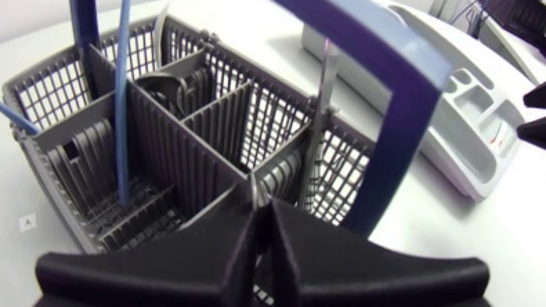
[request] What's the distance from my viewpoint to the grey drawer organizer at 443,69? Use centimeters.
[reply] about 6.3cm
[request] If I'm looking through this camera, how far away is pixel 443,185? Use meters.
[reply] about 0.323m
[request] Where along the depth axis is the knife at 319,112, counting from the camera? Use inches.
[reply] about 6.9in
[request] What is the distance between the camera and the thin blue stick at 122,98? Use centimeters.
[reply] about 17.2cm
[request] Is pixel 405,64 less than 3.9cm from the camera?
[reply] no
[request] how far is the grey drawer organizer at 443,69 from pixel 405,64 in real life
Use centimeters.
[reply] about 1.1cm
